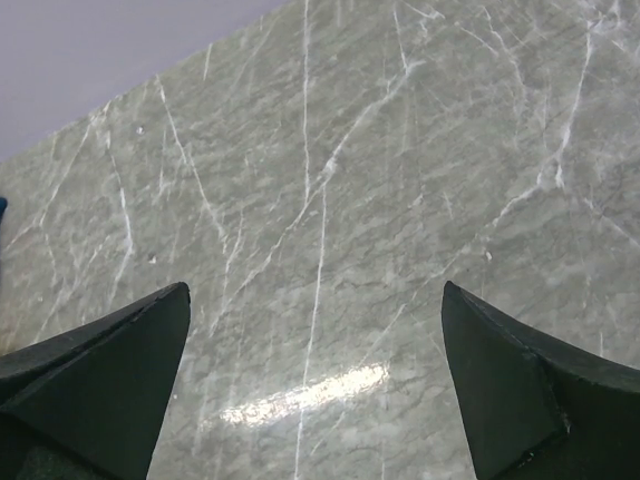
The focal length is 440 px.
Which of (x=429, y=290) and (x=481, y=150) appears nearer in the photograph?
(x=429, y=290)

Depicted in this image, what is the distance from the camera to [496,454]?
0.329 ft

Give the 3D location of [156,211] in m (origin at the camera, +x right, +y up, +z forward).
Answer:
(-0.199, 0.035, 0.537)

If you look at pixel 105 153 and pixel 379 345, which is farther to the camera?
pixel 105 153

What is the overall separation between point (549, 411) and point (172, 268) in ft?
1.54

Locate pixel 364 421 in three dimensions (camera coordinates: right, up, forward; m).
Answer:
(0.037, -0.152, 0.364)

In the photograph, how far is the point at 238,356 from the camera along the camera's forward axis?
42.8 centimetres

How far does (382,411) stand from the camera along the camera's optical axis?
361 millimetres

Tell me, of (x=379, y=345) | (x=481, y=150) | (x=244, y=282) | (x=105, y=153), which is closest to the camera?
(x=379, y=345)

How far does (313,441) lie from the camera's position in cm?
37.4

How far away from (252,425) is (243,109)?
361 millimetres

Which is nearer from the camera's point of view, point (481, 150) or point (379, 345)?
point (379, 345)

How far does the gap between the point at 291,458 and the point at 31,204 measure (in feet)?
1.73

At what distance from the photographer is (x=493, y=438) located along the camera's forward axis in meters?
0.10

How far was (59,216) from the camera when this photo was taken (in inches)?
23.74

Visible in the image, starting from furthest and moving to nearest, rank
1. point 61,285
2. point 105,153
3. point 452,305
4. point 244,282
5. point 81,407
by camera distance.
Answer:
point 105,153 → point 61,285 → point 244,282 → point 452,305 → point 81,407

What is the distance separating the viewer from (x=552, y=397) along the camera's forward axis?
0.07m

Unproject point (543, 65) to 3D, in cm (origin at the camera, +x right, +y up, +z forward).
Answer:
(21.5, 16.8, 41.4)

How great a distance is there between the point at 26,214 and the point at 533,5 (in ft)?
2.29

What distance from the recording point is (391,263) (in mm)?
403

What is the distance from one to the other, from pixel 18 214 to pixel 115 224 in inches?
7.83

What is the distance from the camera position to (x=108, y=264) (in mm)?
536

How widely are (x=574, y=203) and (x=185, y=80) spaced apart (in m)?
0.50
